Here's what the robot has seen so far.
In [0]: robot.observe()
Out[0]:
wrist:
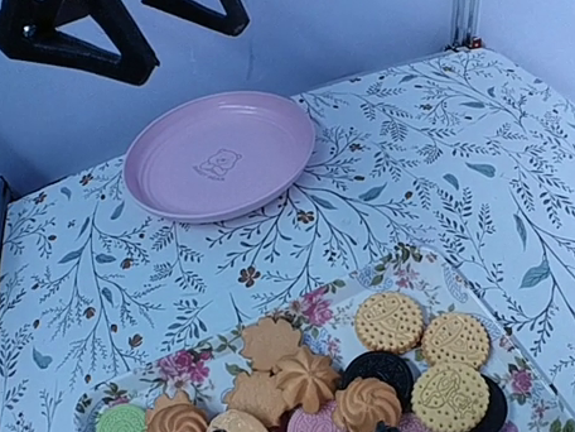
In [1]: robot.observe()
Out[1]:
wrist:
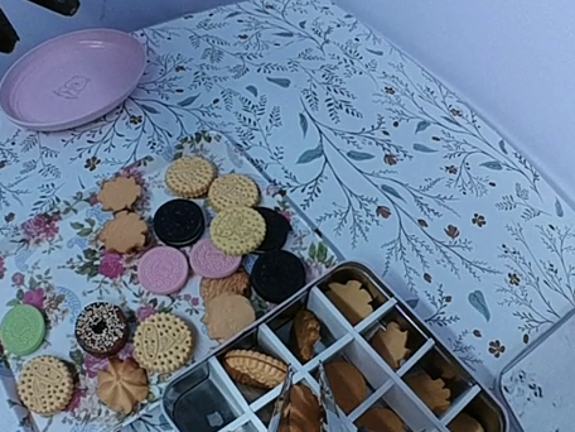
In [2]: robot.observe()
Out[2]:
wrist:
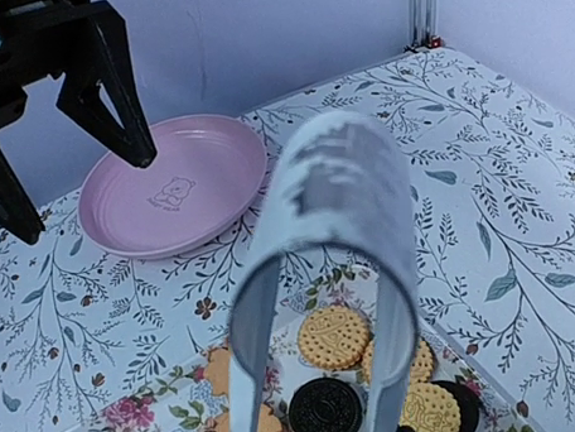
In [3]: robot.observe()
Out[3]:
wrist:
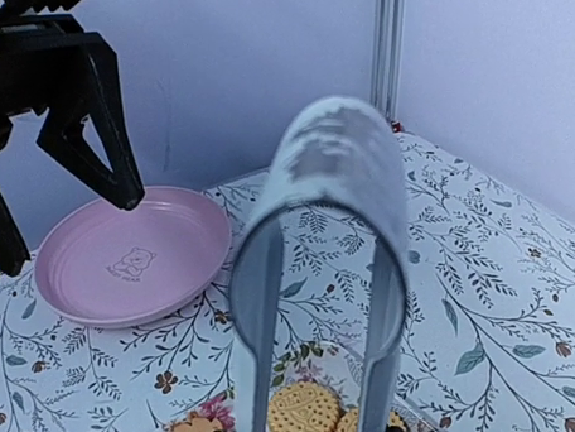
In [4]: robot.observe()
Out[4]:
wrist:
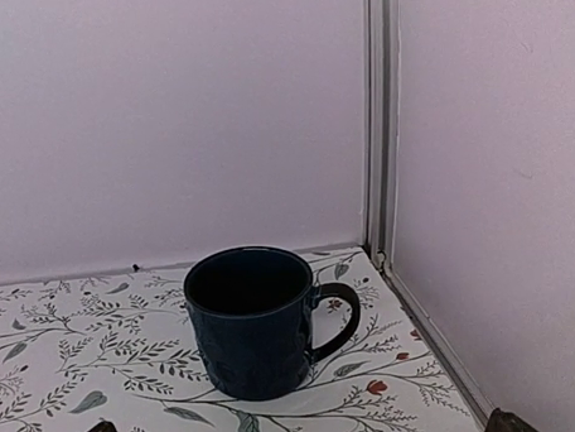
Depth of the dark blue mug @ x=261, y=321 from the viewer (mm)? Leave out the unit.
255
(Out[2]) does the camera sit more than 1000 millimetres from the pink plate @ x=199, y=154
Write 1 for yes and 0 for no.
0
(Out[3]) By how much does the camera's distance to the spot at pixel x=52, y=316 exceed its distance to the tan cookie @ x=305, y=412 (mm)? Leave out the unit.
88
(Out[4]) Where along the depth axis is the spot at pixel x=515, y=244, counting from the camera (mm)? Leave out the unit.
285
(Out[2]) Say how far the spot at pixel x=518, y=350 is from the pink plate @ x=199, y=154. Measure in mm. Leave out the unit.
359
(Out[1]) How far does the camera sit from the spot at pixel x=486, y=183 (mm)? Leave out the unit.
458
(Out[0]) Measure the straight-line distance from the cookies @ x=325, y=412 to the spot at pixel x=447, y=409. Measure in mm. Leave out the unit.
74
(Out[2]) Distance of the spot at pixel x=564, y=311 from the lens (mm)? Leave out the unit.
276
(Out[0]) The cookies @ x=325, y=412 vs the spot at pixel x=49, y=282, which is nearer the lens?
cookies @ x=325, y=412
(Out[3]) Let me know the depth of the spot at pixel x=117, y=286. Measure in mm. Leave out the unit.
373
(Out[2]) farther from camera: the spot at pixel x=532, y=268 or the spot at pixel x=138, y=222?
spot at pixel x=138, y=222
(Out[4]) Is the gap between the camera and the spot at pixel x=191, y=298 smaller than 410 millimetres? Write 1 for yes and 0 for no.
1
